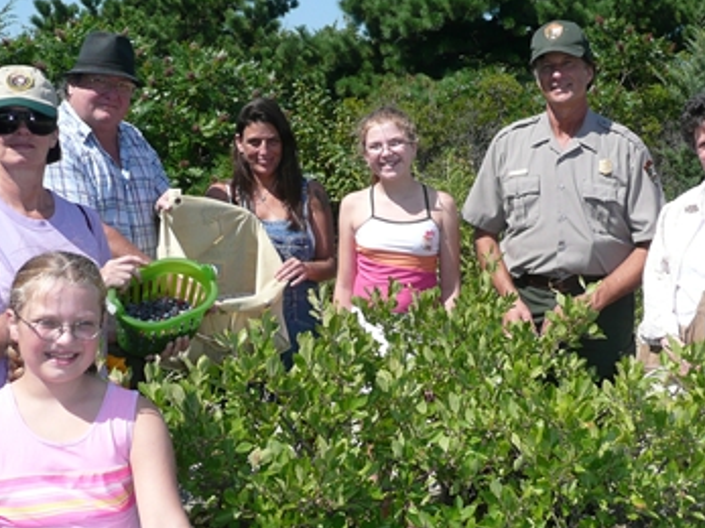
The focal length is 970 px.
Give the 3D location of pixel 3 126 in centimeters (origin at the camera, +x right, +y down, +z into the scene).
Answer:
(-92, -36, 260)

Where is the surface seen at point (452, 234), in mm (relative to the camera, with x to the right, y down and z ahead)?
(398, -118, 3867)

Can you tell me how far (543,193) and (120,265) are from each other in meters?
1.75

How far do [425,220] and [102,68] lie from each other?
1319 millimetres

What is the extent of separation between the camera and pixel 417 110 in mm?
11158

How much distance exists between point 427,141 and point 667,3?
8559 millimetres

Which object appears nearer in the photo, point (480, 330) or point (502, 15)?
point (480, 330)

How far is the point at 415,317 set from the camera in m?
2.96

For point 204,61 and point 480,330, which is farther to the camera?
point 204,61

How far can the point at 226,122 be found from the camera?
25.9ft

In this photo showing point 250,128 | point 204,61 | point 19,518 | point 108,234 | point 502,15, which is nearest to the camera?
point 19,518

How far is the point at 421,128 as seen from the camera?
1098cm

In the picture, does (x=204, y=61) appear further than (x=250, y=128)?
Yes

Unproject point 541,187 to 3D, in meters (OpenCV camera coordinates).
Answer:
(0.74, -0.30, 3.79)

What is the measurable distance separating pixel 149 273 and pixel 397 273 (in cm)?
116

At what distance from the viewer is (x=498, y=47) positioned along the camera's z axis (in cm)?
1762

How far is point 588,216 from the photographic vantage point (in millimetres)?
3711

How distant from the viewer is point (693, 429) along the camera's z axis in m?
2.39

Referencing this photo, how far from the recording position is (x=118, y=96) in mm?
3499

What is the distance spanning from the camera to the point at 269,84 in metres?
8.53

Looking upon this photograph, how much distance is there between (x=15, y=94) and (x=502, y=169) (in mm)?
2016

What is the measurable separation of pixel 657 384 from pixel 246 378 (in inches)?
44.6

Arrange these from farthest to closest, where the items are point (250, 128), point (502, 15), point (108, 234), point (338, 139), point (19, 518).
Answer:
1. point (502, 15)
2. point (338, 139)
3. point (250, 128)
4. point (108, 234)
5. point (19, 518)
